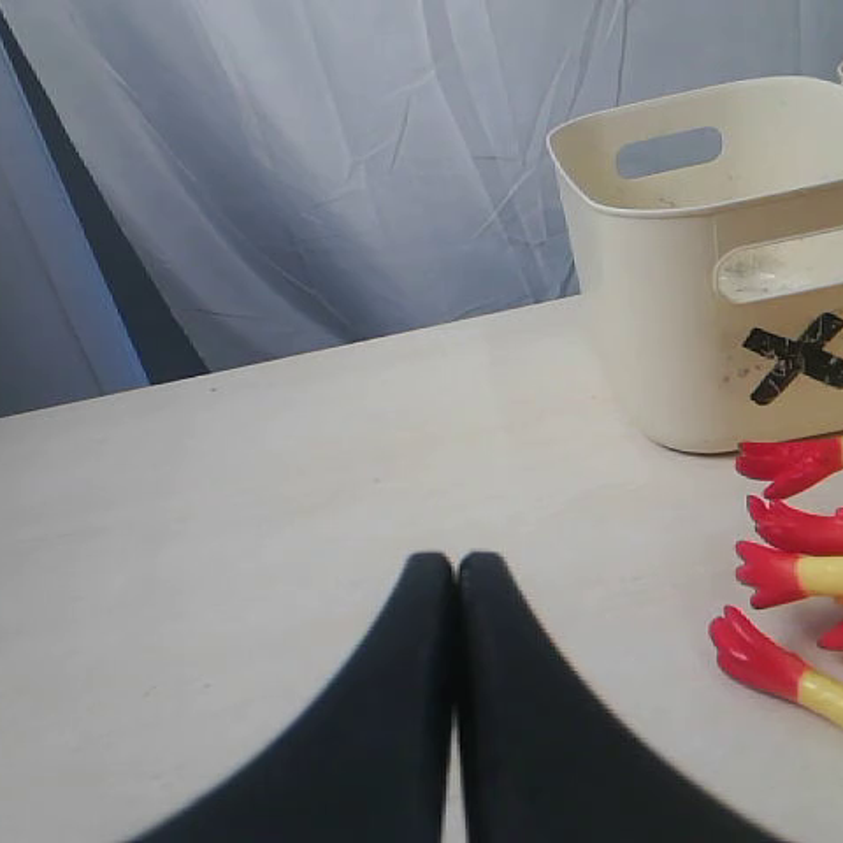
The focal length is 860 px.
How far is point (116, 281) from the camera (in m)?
0.978
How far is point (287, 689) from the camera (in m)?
0.385
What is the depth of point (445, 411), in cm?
57.5
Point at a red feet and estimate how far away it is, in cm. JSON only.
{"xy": [750, 657], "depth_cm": 32.2}
